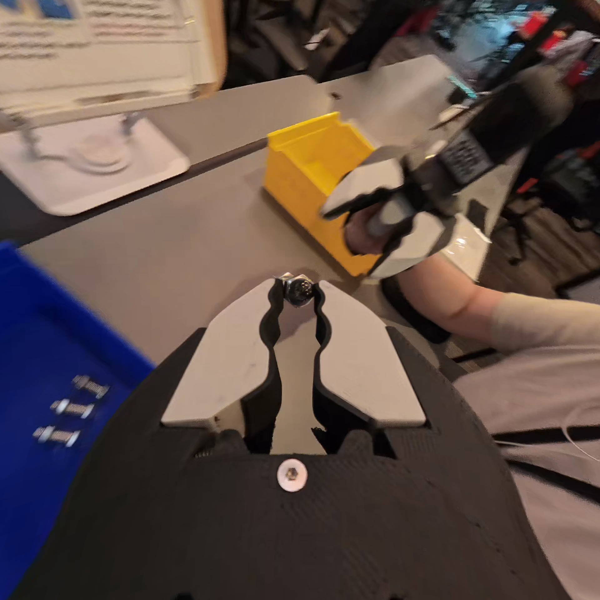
From the camera's point of view, is the silver bolt at (298, 292) or pixel (452, 418) farther away?
=> the silver bolt at (298, 292)
Say how far the printed sheet at (97, 42) is from the grey table at (182, 253). Report lengths in m.
=> roughly 0.232 m
Need depth of the yellow bin at (311, 182) from the camera. Report lengths in m.
=> roughly 0.417 m
From the camera's viewpoint, is the grey table at (182, 253) closer in than pixel (81, 451)? Yes or no?
=> no
What's the depth of the printed sheet at (97, 42) in this frame, in m?
=> roughly 0.253 m
